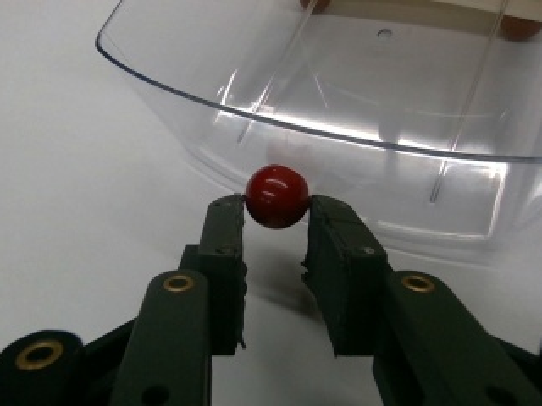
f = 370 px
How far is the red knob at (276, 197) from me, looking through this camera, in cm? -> 9.3 centimetres.
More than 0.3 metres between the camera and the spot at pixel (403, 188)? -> No.
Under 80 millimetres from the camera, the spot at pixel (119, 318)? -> No.
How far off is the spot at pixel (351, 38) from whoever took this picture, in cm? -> 18.0 centimetres.
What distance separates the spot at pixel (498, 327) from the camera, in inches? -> 4.1 inches.
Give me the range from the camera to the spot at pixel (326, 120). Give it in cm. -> 15.4 centimetres.
